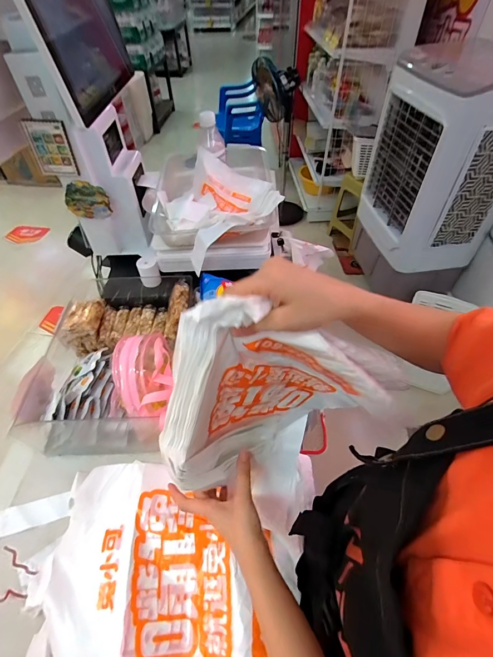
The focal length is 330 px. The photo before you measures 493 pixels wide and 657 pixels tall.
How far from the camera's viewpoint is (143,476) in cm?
52.4

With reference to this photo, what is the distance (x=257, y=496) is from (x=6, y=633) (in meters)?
0.36

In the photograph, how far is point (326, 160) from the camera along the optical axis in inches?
82.39

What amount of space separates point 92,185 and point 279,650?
0.78 metres

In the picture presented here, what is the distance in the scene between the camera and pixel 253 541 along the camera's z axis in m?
0.38

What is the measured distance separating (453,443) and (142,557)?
1.438 ft

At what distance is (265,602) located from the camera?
0.33 m

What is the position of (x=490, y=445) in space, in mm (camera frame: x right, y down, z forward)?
(151, 73, 203)

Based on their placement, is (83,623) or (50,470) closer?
(83,623)

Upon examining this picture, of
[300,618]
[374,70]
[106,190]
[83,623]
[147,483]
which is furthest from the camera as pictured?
[374,70]

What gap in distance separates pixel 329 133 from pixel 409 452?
2064 millimetres

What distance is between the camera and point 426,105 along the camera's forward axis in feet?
3.77

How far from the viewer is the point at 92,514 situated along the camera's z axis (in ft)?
1.61

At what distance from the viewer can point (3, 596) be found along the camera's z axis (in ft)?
1.49

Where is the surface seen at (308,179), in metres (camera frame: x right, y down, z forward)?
(0.426, -1.023, 2.252)

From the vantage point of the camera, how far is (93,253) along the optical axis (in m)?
0.79

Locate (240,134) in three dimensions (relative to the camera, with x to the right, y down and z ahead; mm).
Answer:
(-46, -1383, 2331)

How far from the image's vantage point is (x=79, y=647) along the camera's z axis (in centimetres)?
39.8

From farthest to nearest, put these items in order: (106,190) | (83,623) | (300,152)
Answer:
(300,152) > (106,190) > (83,623)

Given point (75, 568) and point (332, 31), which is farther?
point (332, 31)

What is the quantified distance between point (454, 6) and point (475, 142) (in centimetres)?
84.5

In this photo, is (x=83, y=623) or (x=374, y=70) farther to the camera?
(x=374, y=70)

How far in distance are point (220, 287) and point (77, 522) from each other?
0.44 m
